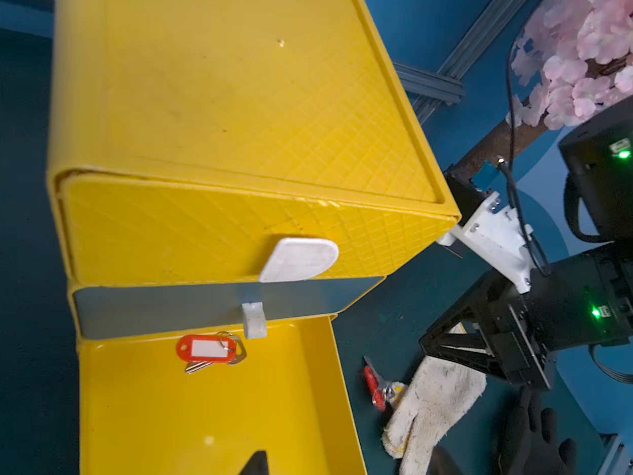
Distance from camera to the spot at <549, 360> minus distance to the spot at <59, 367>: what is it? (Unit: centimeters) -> Roughly -5.6 cm
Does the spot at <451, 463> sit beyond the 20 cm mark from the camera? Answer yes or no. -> No
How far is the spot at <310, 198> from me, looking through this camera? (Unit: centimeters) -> Roughly 14.3 cm
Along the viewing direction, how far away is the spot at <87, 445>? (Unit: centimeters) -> Roughly 23.9 cm
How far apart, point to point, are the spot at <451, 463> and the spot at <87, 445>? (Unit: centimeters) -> Roughly 25.7 cm
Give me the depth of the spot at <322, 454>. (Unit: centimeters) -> Roughly 30.1 cm
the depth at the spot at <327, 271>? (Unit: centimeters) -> Roughly 20.4 cm
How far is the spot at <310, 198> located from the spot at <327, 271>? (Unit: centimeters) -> Roughly 7.1 cm
